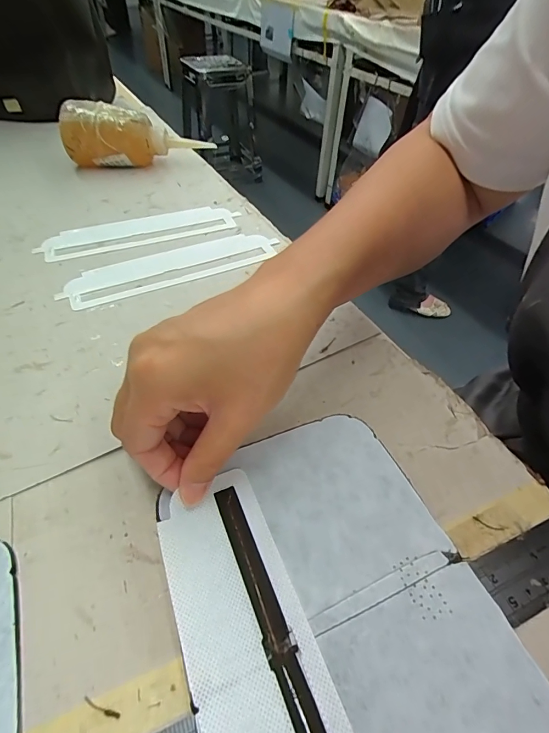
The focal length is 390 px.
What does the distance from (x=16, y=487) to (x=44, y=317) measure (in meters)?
0.141

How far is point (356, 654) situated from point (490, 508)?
101 mm

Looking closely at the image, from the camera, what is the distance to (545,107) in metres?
0.211

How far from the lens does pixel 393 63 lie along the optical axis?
1.367 metres

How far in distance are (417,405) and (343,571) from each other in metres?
0.113

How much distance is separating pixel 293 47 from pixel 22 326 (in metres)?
1.961

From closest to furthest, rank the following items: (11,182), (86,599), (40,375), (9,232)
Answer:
(86,599) → (40,375) → (9,232) → (11,182)

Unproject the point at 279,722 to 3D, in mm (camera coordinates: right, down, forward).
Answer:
(2, 136, 149)

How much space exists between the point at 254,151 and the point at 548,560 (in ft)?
6.893

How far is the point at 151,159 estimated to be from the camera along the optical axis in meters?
0.475

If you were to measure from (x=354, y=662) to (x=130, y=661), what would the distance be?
0.094 m

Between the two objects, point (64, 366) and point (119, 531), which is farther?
point (64, 366)

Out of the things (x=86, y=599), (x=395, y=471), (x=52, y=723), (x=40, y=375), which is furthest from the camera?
(x=40, y=375)

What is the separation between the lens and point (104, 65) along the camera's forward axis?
593 millimetres

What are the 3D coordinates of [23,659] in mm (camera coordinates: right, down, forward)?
(-104, 122, 163)

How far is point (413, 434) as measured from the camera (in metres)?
0.235

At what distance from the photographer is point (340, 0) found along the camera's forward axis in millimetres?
1379

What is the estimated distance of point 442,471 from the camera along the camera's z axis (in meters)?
0.220

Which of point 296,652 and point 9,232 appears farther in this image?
point 9,232

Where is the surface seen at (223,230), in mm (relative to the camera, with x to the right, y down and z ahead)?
(-50, -134, 386)

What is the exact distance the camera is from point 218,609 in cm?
17.5

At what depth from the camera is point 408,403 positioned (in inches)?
9.87

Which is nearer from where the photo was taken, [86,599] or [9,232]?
[86,599]
